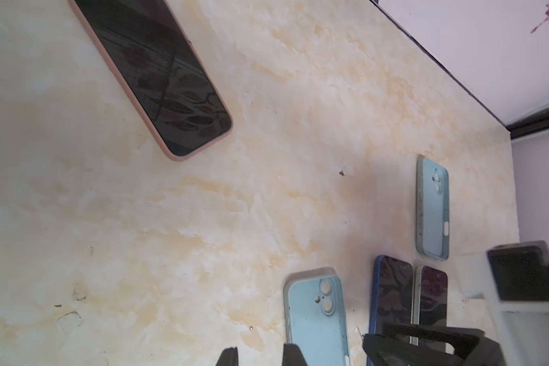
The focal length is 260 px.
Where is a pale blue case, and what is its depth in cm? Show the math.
Position in the image: (433, 197)
Edges: (432, 257), (433, 162)
Apparent size = √((433 − 432)² + (257 − 162)²) = 95 px
Actual size ≈ 15.2 cm
Depth = focal length × actual size / apparent size = 260 × 15.2 / 95 = 41.6 cm
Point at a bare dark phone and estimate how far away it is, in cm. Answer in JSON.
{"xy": [431, 280], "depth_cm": 38.3}
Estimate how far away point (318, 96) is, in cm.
33.0
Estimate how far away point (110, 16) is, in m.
0.21
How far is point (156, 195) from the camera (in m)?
0.22
